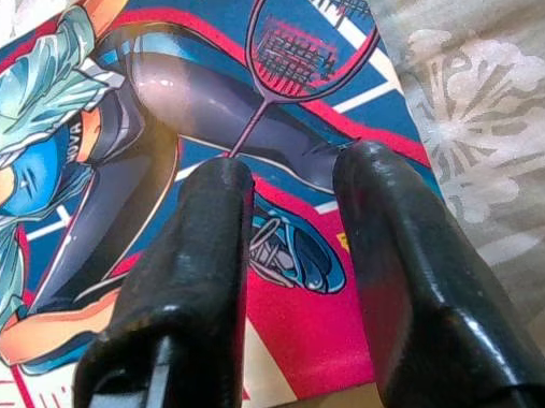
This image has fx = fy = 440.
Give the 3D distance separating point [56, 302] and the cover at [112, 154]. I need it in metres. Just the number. 0.053
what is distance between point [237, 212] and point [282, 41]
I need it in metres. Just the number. 0.076
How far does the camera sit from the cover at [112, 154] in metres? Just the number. 0.149
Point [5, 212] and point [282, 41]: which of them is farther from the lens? point [5, 212]
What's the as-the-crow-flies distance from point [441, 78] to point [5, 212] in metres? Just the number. 0.155
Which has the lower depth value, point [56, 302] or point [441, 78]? point [441, 78]
